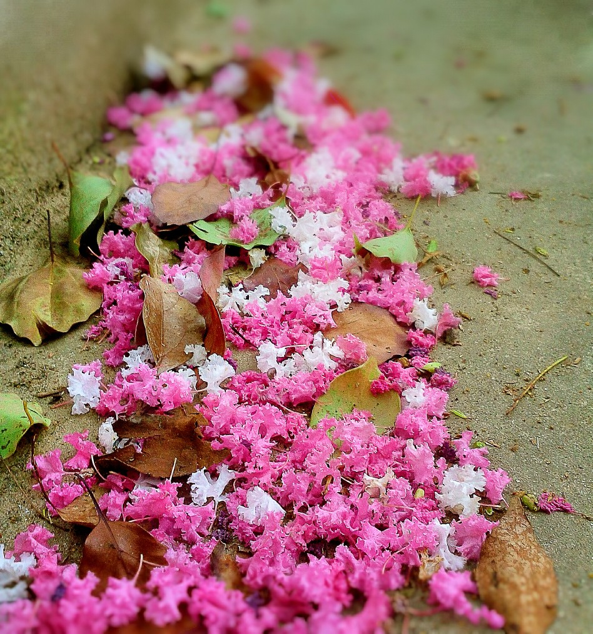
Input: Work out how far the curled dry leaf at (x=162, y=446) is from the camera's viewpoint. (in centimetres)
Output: Relative to the camera, the curled dry leaf at (x=162, y=446) sits at a depth of 38.5 cm.
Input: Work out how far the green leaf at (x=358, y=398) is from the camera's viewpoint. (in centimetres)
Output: Relative to the camera, the green leaf at (x=358, y=398) sits at a depth of 39.6 cm.
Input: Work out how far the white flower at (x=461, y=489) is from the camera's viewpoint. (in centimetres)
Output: Relative to the camera, the white flower at (x=461, y=489) sits at a depth of 37.0 cm.
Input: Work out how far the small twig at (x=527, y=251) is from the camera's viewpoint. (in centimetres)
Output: Relative to the camera, the small twig at (x=527, y=251) sits at a depth of 45.9 cm.
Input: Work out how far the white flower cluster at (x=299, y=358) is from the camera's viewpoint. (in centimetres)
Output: Relative to the camera, the white flower cluster at (x=299, y=358) sits at a depth of 40.7 cm.
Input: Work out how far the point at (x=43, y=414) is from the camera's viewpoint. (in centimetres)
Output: Relative to the camera, the point at (x=43, y=414) sits at a depth of 40.5 cm.
